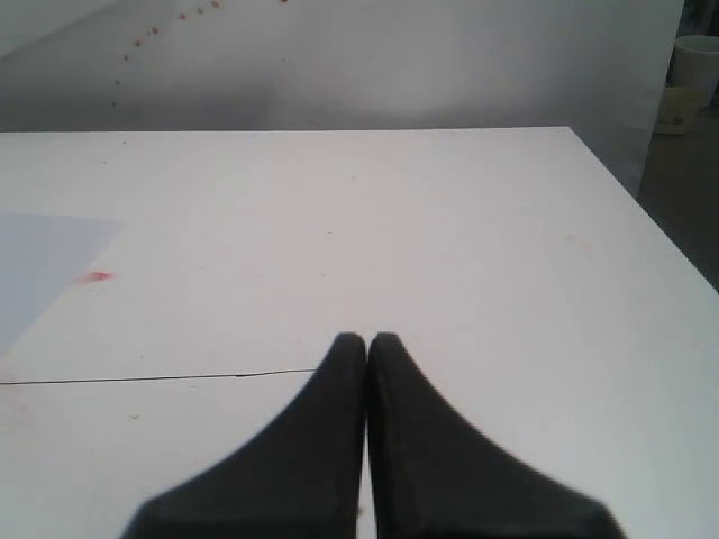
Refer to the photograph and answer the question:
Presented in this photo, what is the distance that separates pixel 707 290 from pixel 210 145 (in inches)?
20.08

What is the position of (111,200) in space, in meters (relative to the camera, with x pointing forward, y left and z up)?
(0.531, 0.235, 0.044)

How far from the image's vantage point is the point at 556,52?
2.260 feet

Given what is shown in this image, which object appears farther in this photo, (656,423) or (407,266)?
(407,266)

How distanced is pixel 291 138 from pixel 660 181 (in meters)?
1.977

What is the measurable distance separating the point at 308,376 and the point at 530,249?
22.8 centimetres

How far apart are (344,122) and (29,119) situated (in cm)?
41.1

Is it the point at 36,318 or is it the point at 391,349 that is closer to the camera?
the point at 391,349

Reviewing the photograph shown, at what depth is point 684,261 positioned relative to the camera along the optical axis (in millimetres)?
456

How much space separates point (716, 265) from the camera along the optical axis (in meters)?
1.722

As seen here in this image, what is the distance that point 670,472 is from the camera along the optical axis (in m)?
0.296

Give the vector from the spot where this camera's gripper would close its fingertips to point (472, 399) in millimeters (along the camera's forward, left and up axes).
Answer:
(216, -67, -59)

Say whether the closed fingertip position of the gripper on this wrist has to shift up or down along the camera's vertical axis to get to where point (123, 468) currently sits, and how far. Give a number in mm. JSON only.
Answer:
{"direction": "down", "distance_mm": 84}

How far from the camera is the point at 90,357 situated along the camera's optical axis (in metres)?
0.363

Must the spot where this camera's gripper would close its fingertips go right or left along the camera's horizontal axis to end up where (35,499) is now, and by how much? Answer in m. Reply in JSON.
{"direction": "left", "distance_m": 0.164}

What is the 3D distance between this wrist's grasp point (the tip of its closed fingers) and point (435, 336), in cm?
26.8

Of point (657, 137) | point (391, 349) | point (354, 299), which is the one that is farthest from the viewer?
point (657, 137)

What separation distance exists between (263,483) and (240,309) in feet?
1.150

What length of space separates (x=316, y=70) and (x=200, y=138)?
6.66 inches

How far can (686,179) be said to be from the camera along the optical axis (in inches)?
86.70

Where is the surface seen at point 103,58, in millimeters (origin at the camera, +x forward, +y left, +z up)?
(690, 314, 232)

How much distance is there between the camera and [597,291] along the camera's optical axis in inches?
16.69

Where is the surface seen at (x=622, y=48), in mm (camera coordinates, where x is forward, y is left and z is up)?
(687, -325, 243)

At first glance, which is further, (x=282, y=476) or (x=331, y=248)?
(x=331, y=248)

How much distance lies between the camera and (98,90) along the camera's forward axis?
0.711 m

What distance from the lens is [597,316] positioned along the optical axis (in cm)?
40.0

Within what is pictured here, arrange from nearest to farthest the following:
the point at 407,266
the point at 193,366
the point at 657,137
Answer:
the point at 193,366 < the point at 407,266 < the point at 657,137
